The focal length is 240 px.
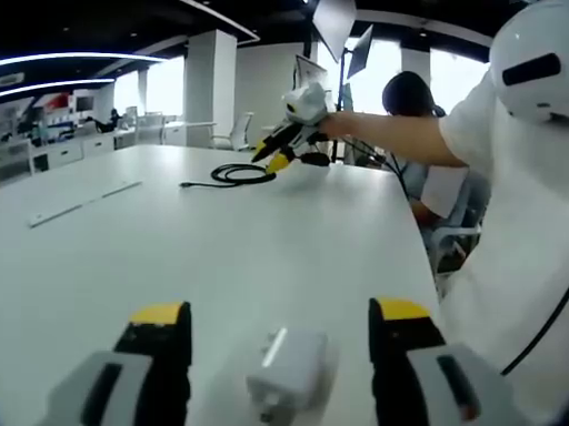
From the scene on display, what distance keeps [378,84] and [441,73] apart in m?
1.41

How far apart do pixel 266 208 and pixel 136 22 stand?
4502 mm

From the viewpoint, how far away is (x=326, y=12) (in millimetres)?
582

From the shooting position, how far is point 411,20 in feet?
7.55

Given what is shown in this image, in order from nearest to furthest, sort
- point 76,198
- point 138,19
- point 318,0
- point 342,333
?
point 342,333, point 76,198, point 318,0, point 138,19

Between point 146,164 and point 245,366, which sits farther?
point 146,164

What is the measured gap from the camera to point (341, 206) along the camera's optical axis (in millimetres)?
414

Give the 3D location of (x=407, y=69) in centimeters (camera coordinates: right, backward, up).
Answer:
(241.2, -342.5, 270.5)

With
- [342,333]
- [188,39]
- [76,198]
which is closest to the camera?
[342,333]

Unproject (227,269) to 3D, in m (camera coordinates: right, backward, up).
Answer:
(-0.059, -0.234, -0.059)

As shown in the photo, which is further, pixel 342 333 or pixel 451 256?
pixel 451 256

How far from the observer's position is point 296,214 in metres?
0.37

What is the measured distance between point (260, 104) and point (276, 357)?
16.313 ft

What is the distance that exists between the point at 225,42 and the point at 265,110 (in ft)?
5.45

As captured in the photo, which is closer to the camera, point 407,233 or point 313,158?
point 407,233

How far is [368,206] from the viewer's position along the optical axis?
1.371 ft

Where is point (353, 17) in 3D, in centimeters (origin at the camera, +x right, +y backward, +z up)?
(38.6, -87.9, 103.0)

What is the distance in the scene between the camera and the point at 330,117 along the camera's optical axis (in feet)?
1.50

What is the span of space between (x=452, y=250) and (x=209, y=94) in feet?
13.80

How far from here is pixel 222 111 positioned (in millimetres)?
4015

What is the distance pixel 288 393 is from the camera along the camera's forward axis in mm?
91

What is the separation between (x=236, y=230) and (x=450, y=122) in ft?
1.38

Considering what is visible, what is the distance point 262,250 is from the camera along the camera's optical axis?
0.27m
